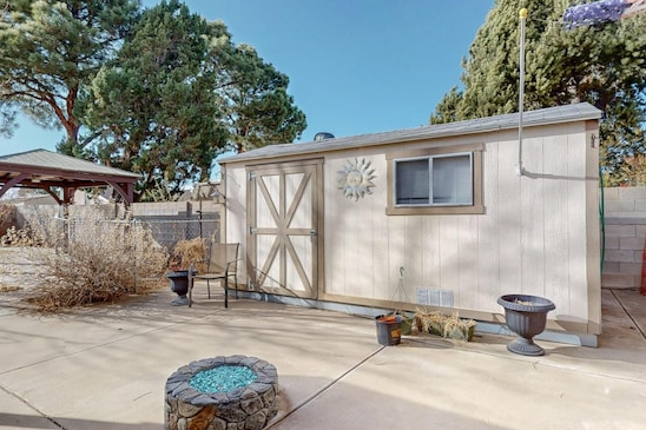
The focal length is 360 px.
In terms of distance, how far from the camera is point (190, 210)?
27.5 feet

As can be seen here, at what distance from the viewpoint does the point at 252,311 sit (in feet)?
16.1

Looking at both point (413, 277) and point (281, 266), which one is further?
point (281, 266)

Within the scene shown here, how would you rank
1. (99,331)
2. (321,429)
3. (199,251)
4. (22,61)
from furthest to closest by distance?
(22,61), (199,251), (99,331), (321,429)

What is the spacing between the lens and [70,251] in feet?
16.7

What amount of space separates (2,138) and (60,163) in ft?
25.3

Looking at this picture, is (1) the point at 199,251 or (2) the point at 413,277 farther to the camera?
(1) the point at 199,251

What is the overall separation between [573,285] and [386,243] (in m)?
1.92

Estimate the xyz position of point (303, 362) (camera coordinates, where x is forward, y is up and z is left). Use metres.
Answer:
(3.15, -1.29, 0.17)

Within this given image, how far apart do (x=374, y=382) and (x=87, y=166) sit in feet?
32.7

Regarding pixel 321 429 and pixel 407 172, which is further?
pixel 407 172

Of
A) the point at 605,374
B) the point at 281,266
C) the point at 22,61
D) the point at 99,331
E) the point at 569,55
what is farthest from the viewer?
the point at 22,61

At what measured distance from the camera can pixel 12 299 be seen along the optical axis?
17.8 feet

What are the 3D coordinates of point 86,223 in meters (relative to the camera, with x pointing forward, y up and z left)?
(5.41, -0.13, 3.64)

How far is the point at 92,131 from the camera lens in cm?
1312

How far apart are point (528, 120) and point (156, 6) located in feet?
48.9

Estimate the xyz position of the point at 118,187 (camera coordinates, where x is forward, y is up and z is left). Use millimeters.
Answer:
(10196, 781, 5911)

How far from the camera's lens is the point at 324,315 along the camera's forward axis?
4738 mm

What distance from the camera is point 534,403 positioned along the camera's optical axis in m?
2.46

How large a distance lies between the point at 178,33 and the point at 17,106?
23.8 feet

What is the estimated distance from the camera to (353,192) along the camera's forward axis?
4.78m

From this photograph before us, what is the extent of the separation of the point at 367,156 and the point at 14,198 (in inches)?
863

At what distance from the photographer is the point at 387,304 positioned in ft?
14.8
